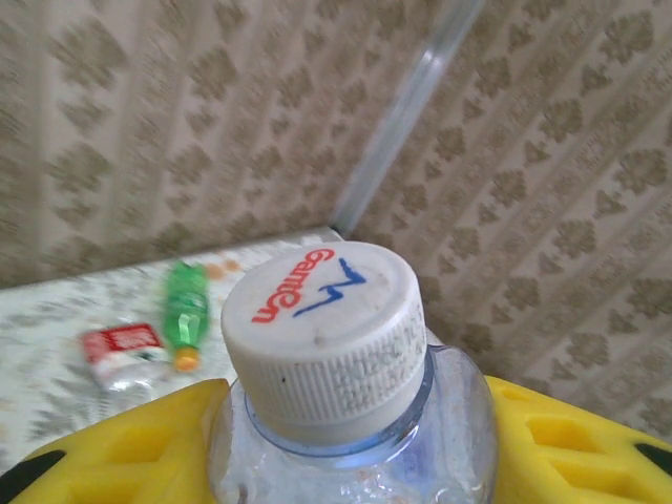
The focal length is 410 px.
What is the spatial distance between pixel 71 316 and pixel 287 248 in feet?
1.285

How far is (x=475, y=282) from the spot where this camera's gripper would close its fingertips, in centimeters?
75.8

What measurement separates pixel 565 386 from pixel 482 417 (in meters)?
0.778

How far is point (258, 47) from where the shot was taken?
0.522 metres

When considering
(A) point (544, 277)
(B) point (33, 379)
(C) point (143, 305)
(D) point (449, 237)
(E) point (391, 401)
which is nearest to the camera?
(E) point (391, 401)

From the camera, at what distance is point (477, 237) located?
0.784m

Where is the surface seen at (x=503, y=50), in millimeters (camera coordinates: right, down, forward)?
(279, -344, 691)

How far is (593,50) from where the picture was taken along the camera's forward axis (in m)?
0.614

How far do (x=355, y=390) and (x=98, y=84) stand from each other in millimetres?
485

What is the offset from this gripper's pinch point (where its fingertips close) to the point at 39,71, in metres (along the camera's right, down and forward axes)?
(-0.286, -0.205, 0.289)

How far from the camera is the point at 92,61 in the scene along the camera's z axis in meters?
0.407

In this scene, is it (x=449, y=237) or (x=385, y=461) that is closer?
(x=385, y=461)

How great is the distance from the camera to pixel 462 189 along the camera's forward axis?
0.785m

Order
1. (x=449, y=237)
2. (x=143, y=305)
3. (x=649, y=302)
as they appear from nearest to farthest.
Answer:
(x=143, y=305) → (x=649, y=302) → (x=449, y=237)

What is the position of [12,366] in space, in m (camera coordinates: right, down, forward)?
(-0.351, 0.122, 0.434)

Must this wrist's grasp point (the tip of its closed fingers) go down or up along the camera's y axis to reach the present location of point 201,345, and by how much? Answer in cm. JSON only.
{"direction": "down", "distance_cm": 9.3}

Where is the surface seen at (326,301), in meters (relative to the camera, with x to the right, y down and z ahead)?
(-0.002, 0.008, 0.069)

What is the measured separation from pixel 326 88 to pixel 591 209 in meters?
0.470

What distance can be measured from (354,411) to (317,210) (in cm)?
84.9

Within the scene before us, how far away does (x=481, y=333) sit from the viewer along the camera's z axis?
0.814 m

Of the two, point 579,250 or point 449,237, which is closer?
point 579,250

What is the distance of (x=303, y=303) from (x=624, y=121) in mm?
719

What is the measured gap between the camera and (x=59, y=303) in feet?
1.674

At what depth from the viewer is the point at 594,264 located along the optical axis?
2.180 feet

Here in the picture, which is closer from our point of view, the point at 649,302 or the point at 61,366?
the point at 61,366

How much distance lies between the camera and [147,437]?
0.232ft

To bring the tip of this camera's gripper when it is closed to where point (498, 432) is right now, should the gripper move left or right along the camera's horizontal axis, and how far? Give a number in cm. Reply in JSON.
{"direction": "right", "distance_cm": 2.8}
